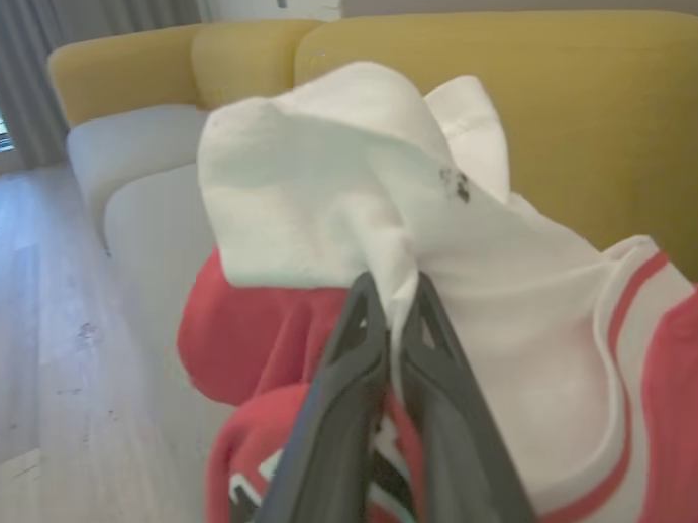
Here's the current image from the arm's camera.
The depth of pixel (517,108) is 75.8 cm.
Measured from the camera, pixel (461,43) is 87.1 cm away.
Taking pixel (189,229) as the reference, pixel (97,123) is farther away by 114.6 cm.
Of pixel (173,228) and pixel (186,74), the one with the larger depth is pixel (186,74).
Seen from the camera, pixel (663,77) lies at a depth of 59.6 cm.
